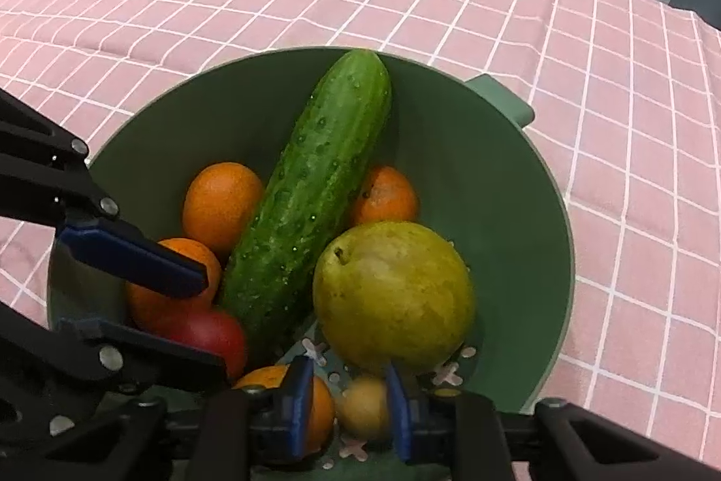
- I need the width of the cucumber at x=324, y=161. In centimetres, please. Return JSON.
- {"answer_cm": 3.5}
- So how long's the cucumber at x=324, y=161? In centimetres, please. Return JSON.
- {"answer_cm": 13.7}
- How far away from the viewer does the cucumber at x=324, y=161 sit? In centimetres, please. Return JSON.
- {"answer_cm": 19.9}
